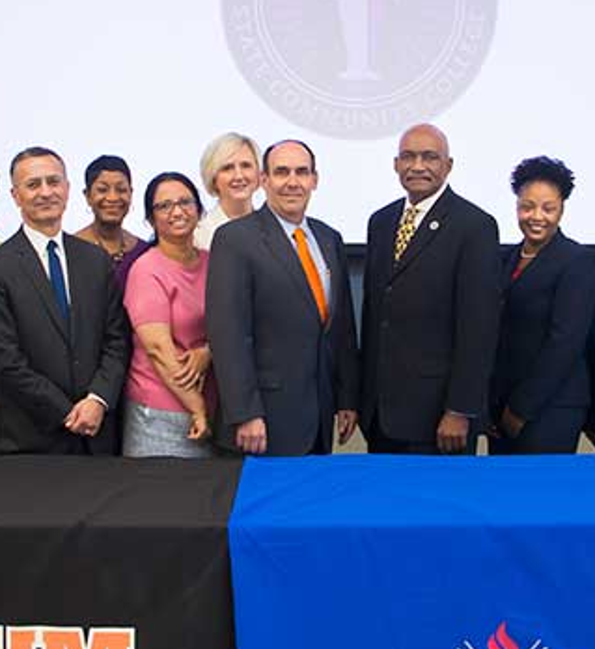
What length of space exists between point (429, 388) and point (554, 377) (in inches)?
13.3

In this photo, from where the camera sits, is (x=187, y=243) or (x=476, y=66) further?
(x=476, y=66)

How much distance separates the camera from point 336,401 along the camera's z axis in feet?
10.7

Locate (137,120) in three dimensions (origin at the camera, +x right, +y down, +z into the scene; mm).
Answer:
(-691, -879, 4967)

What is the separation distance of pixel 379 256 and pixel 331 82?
1.96m

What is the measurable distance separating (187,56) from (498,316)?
2.44m

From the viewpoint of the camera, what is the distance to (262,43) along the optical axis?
16.3 ft

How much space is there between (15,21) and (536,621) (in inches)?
146

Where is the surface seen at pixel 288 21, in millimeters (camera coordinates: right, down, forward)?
(-40, -1297, 4952)

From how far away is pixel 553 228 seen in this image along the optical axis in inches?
125

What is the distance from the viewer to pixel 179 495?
230 centimetres

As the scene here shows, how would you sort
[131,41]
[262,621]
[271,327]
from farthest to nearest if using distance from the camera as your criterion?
1. [131,41]
2. [271,327]
3. [262,621]

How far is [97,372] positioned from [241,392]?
37 cm

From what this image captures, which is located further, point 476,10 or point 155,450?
point 476,10

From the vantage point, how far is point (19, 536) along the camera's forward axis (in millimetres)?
2086

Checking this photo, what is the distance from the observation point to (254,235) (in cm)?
291

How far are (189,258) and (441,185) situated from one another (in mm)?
725

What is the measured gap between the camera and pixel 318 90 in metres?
4.98

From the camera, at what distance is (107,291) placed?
9.61 feet

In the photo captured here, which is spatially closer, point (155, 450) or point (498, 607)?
point (498, 607)

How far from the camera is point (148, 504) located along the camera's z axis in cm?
222

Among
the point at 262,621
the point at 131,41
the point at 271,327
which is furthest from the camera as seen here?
the point at 131,41

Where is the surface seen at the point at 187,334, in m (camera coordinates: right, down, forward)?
(-0.29, 0.03, 2.99)
